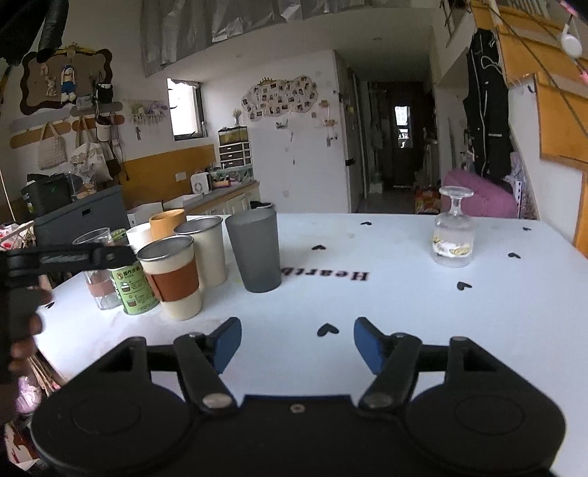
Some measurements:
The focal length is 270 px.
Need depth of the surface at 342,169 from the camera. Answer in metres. 2.82 meters.
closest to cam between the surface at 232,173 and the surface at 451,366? The surface at 451,366.
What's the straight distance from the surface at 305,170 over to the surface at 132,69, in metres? 2.22 meters.
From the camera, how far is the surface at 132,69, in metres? 1.82 meters.
